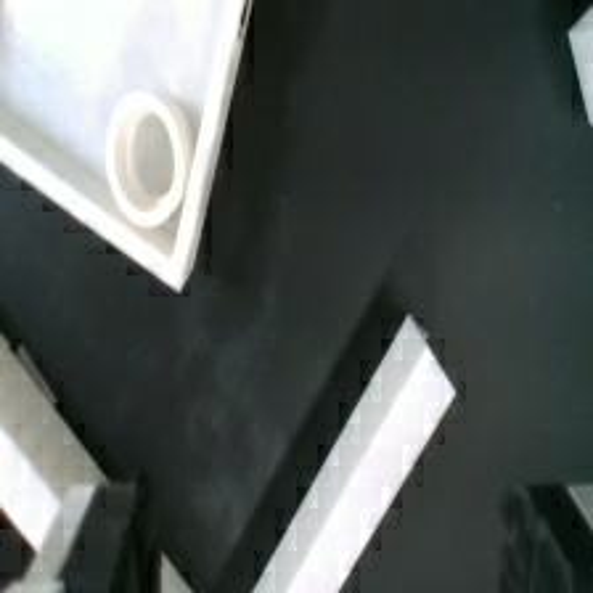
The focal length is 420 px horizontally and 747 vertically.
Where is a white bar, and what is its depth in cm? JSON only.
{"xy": [409, 393], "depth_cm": 19.7}
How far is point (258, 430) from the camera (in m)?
0.229
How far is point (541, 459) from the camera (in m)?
0.240
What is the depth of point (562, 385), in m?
0.235
